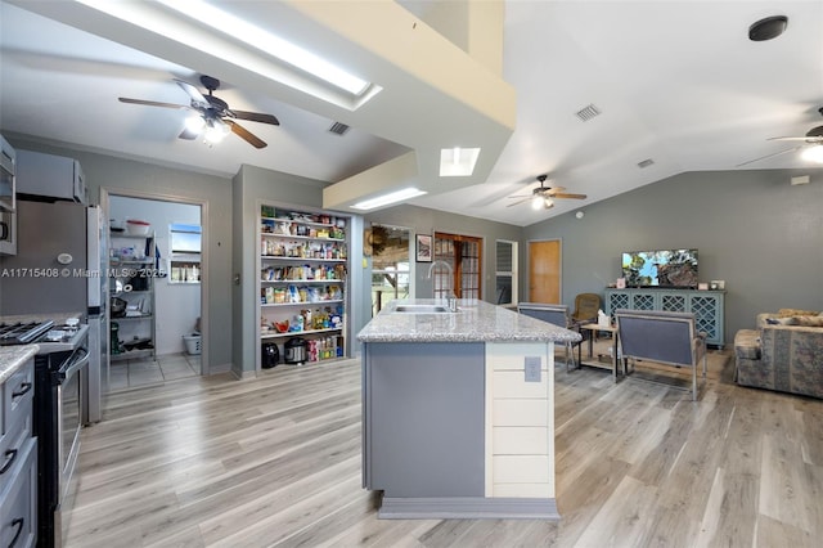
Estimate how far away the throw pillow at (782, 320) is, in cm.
342.6
